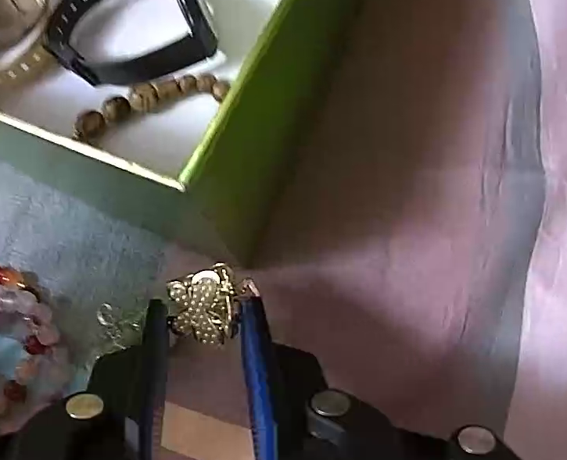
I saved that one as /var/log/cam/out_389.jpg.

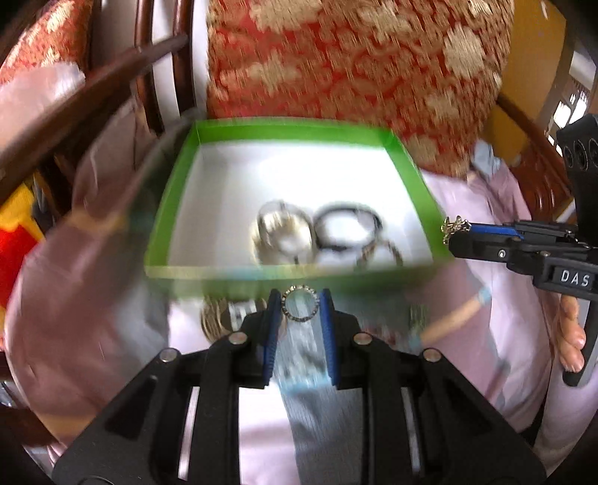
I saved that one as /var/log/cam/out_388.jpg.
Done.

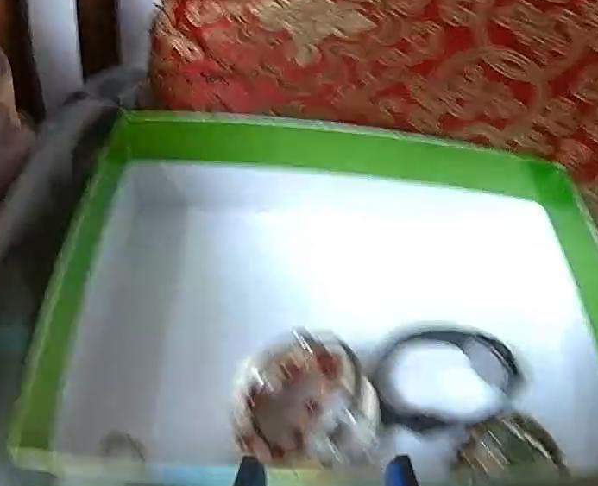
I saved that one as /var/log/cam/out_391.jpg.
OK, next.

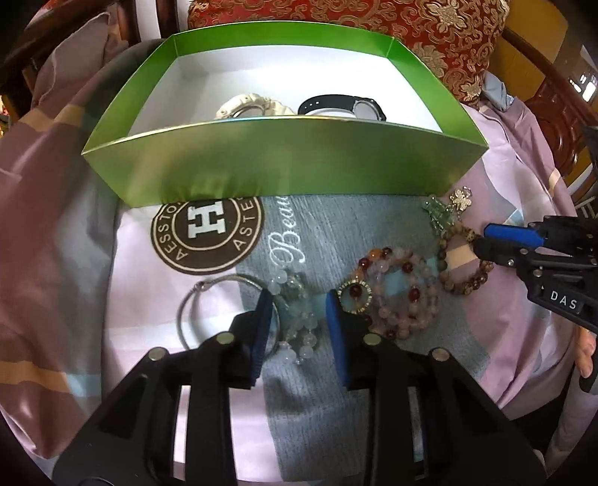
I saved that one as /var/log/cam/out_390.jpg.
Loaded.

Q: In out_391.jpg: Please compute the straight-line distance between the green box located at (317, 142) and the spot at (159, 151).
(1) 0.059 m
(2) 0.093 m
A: (2)
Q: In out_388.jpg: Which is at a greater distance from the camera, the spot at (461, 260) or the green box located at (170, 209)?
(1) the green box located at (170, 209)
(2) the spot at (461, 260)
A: (2)
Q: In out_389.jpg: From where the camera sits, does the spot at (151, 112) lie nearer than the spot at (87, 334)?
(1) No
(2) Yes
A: (1)
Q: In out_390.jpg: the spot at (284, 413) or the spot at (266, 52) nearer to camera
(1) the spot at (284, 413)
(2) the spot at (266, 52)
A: (1)
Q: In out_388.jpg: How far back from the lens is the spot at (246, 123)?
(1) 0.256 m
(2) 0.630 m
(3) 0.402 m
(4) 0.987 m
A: (1)
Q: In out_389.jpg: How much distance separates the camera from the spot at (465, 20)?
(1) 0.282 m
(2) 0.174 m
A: (2)
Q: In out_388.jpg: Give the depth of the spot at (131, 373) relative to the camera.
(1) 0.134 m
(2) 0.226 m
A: (1)
